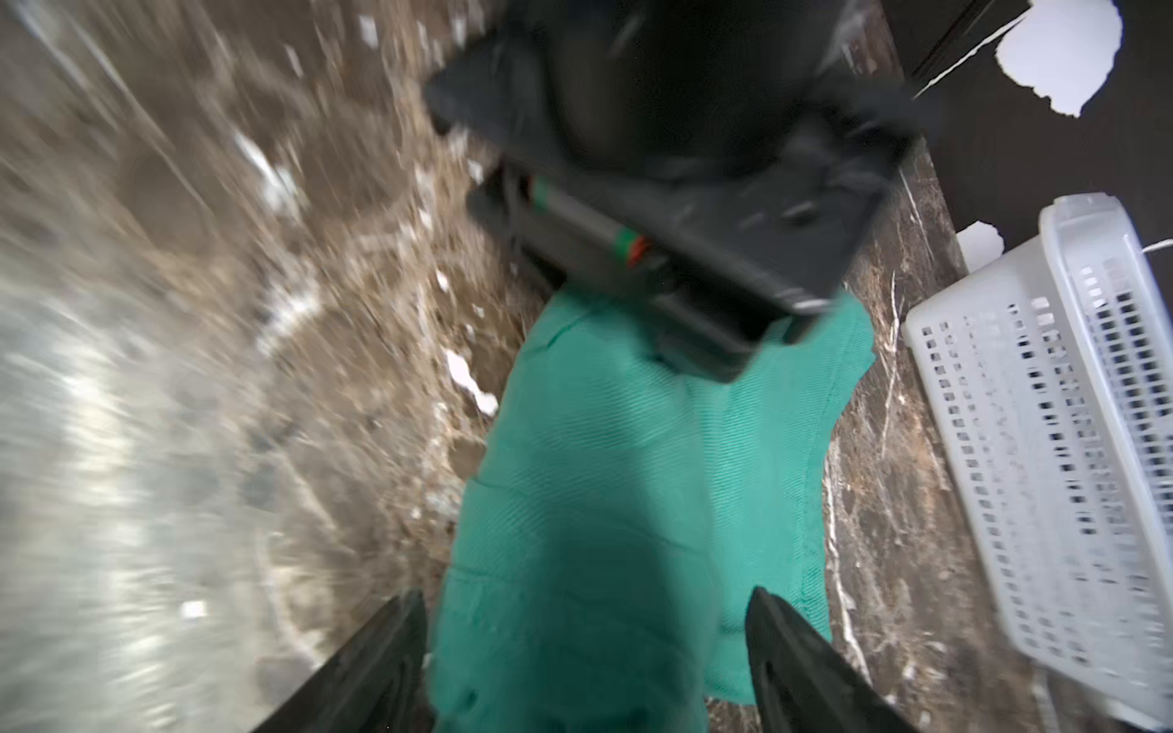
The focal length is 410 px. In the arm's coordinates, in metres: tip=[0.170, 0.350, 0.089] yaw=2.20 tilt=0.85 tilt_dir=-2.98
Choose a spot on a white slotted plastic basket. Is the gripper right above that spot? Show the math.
White slotted plastic basket: at (1040, 344)
Going straight down, the gripper lands at: (494, 562)
Offset right in the image ≈ 0.315 m
Offset up in the image ≈ 0.111 m
Image right, in the arm's axes = (cos(yaw), sin(yaw)) = (cos(2.20), sin(2.20)) = (-0.589, 0.808)
Image up, in the arm's axes = (-sin(yaw), cos(yaw)) = (-0.808, -0.589)
Move = offset right * image right + offset up * image up = 0.315 * (-0.589, 0.808) + 0.111 * (-0.808, -0.589) = (-0.275, 0.189) m
Target = tip + move = (0.170, 0.350) + (-0.275, 0.189) = (-0.105, 0.539) m
Length of the move = sqrt((-0.275)^2 + 0.189^2) = 0.334 m
Lined up (within 0.02 m)? 0.334 >= 0.02, so no
